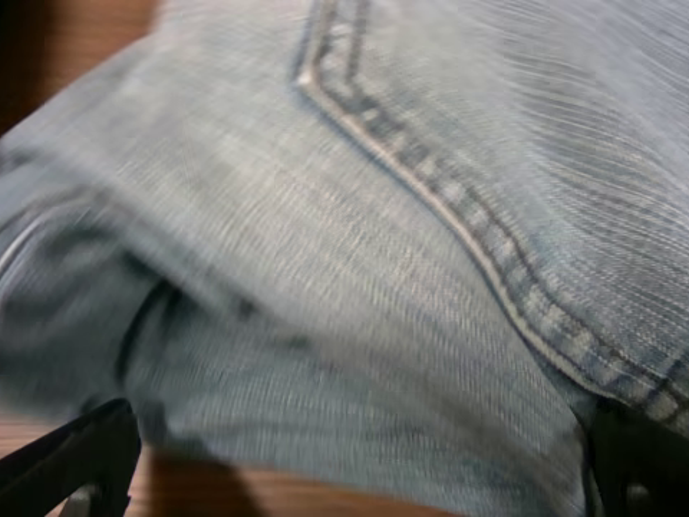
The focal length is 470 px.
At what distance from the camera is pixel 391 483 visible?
0.111 metres

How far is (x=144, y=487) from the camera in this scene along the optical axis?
109mm

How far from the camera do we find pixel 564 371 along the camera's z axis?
11.3cm

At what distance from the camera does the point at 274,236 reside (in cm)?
12.1

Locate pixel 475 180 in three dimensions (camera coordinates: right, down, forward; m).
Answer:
(0.035, -0.021, 0.124)

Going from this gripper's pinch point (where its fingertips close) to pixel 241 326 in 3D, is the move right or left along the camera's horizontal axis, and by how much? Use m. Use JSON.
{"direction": "left", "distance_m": 0.030}

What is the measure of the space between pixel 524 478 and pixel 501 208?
0.067 meters

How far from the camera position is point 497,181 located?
0.124m

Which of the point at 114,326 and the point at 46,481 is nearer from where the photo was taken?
the point at 46,481

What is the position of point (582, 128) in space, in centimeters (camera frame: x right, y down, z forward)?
(6.7, -3.7, 12.7)

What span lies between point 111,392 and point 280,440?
44mm

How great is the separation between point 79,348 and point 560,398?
0.121 m

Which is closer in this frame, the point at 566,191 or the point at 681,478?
the point at 681,478

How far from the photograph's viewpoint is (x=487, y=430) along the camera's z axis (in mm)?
111

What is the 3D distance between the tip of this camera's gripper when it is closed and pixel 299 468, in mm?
29

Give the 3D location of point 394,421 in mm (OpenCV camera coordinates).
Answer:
(12, 41, 116)

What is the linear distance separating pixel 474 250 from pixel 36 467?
0.326ft

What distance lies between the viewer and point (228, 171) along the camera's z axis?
125mm

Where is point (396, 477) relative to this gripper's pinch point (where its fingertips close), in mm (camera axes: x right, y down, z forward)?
(9, 19, 17)

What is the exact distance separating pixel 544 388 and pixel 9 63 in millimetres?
174

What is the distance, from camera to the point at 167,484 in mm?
109

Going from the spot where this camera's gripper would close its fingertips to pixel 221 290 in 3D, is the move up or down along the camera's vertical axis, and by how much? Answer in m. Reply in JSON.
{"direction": "up", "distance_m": 0.026}

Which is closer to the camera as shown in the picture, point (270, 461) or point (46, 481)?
point (46, 481)

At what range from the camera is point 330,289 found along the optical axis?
118mm

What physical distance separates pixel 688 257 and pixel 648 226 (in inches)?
0.51
